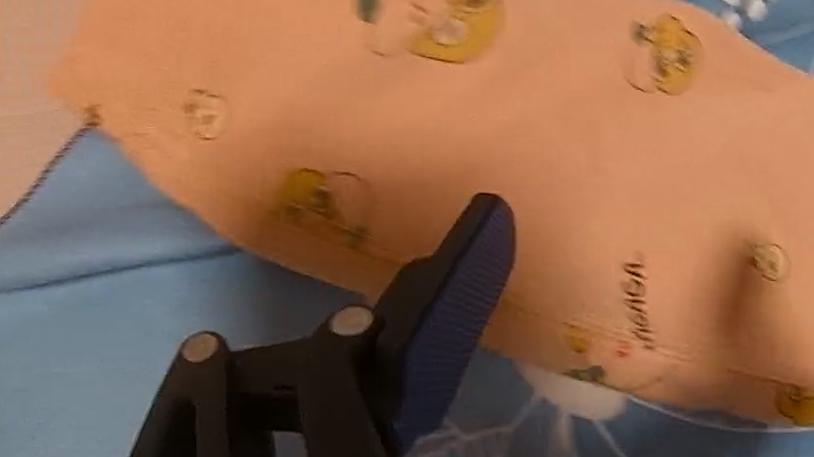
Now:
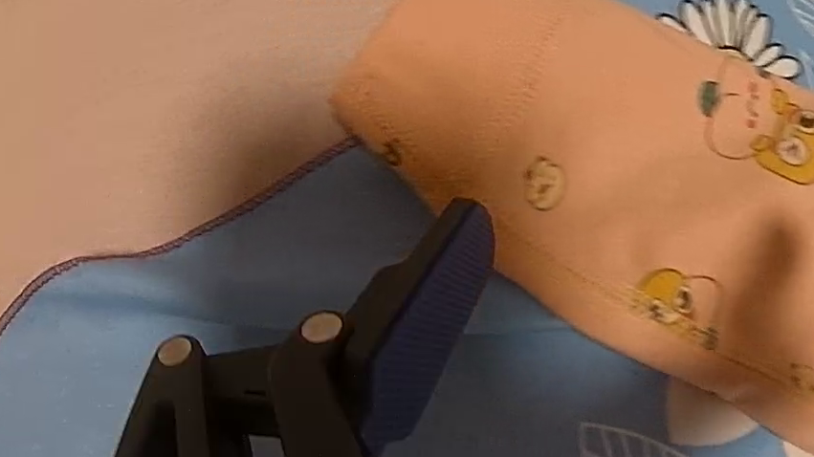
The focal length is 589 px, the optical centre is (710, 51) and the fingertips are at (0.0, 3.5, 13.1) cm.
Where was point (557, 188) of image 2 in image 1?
[221, 118]
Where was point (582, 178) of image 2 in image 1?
[244, 104]
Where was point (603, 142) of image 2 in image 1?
[266, 69]
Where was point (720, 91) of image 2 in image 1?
out of view
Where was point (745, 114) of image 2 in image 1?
[409, 11]
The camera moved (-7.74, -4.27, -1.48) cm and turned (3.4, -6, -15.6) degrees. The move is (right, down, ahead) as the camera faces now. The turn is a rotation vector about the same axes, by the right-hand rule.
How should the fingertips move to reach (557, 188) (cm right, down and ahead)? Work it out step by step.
Match in image 1: (221, 118)
Lens distortion: too large to triangulate
Depth ≈ 13.6 cm
Right of the camera ≈ -3.7 cm
Down from the camera ≈ 3.3 cm
From the fingertips = (right, down, depth) − fingertips = (-3.7, 3.3, 13.6) − (0.0, 3.5, 13.1) = (-3.7, -0.2, 0.5) cm
Between the fingers? maybe
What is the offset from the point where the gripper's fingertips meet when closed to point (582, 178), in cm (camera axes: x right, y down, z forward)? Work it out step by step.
Match in image 1: (244, 104)
Lens distortion: too large to triangulate
Depth ≈ 14.0 cm
Right of the camera ≈ -3.2 cm
Down from the camera ≈ 3.1 cm
From the fingertips = (right, down, depth) − fingertips = (-3.2, 3.1, 14.0) − (0.0, 3.5, 13.1) = (-3.2, -0.4, 0.9) cm
Between the fingers? maybe
